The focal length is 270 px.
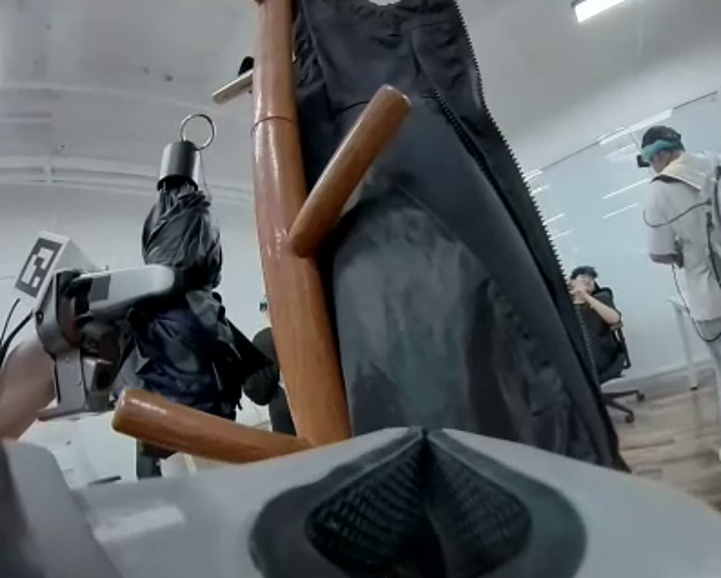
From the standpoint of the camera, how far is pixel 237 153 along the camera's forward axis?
112.92 inches

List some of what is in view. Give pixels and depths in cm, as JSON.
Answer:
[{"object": "black zipped jacket", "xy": [414, 257], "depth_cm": 12.9}, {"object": "brown wooden coat stand", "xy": [278, 202], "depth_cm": 16.1}, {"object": "black folded umbrella", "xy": [187, 300], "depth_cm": 18.9}]

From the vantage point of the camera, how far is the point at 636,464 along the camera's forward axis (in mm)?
911

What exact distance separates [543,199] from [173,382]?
3.44 m

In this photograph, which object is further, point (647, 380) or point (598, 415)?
point (647, 380)

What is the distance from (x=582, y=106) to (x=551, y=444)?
11.898 ft

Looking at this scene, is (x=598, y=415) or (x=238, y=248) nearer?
(x=598, y=415)

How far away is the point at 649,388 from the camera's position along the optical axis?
1589 millimetres

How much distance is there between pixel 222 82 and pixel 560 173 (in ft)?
12.18

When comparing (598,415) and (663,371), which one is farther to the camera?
(663,371)

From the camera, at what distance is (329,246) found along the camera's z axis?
0.506 ft

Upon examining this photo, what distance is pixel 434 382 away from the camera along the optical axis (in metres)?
0.11

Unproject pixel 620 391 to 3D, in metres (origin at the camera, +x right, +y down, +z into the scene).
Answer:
(2.245, 0.930, 1.669)

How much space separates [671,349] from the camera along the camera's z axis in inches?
60.39

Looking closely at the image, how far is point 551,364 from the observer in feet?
0.35

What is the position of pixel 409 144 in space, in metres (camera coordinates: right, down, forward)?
(0.026, -0.085, 0.150)

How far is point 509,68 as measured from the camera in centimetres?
232.9

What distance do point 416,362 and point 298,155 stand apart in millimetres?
150
